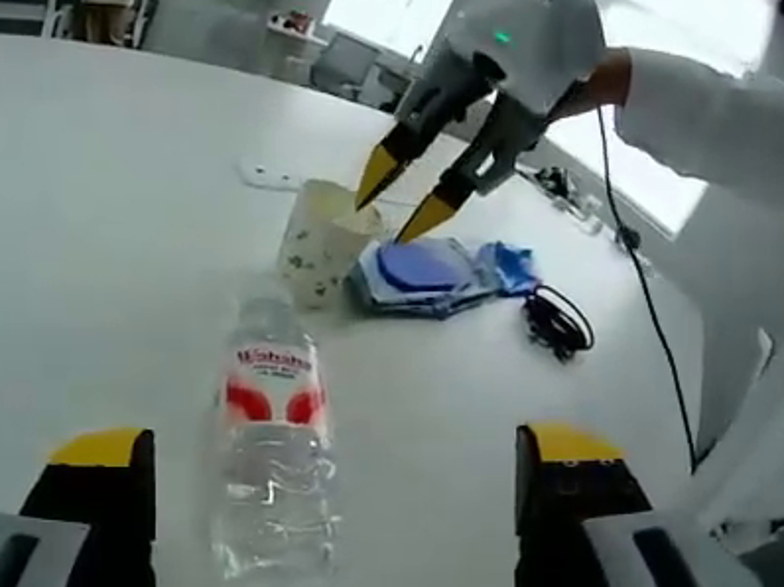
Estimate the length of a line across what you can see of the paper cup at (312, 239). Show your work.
True size ≈ 5.2 cm
Endpoints: (289, 225), (351, 263)
Size in the image = sqrt((351 - 289)^2 + (263 - 225)^2) = 73 px
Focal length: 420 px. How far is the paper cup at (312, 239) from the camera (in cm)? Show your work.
Distance from the camera = focal length * true size / size in the image = 420 * 5.2 / 73 = 29.9 cm
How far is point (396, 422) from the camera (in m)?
0.257
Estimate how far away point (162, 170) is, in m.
0.398
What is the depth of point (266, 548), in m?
0.131
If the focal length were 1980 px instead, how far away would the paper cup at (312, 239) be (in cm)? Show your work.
Distance from the camera = focal length * true size / size in the image = 1980 * 5.2 / 73 = 141.0 cm
